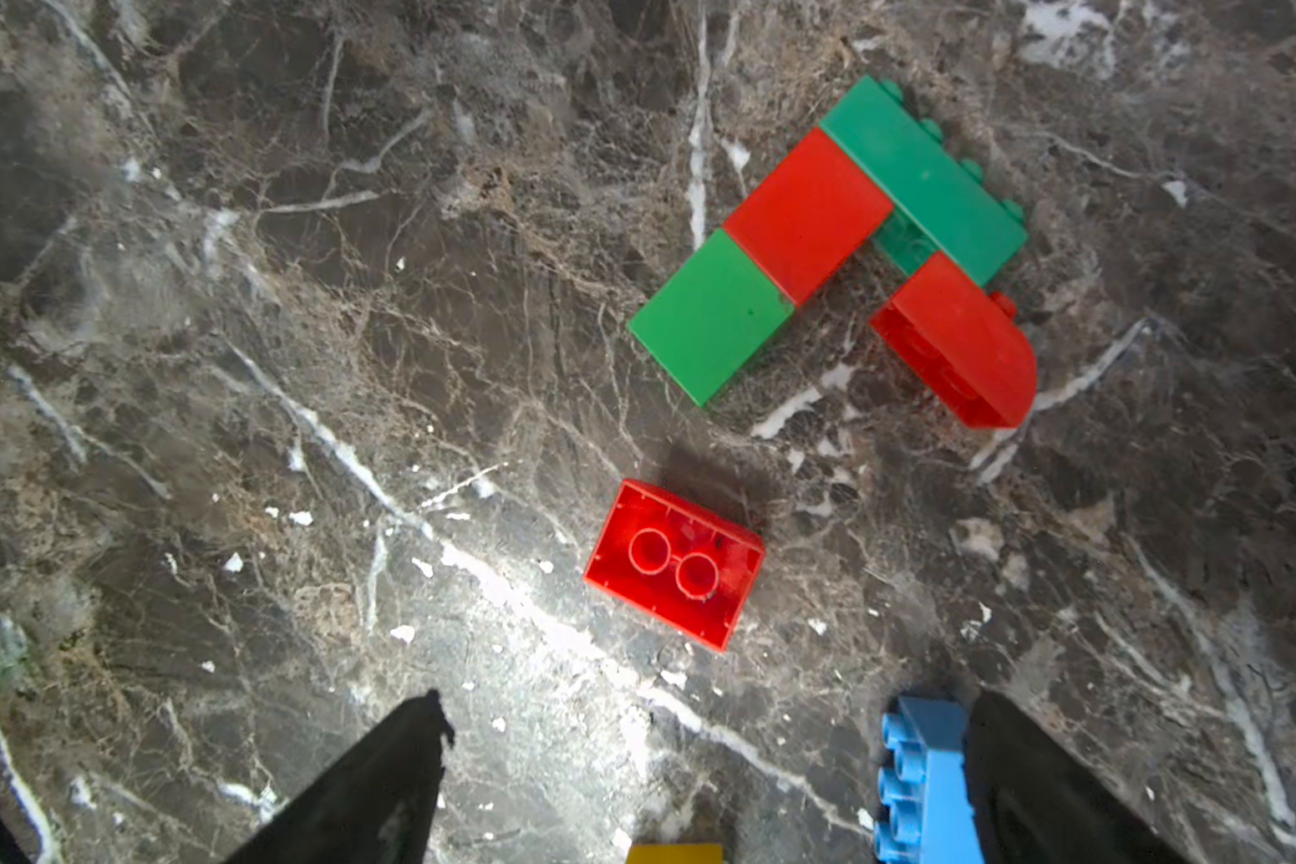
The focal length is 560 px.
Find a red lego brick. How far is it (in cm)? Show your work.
Position in the image: (676, 561)
Opposite edges: (602, 531), (746, 595)
Size in the image = sqrt((746 - 602)**2 + (595 - 531)**2) = 158 px
True size ~ 4.8 cm
Depth = focal length * true size / size in the image = 560 * 4.8 / 158 = 17.0 cm
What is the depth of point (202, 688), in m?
0.206
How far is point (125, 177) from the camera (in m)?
0.215
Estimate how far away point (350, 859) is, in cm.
6.9
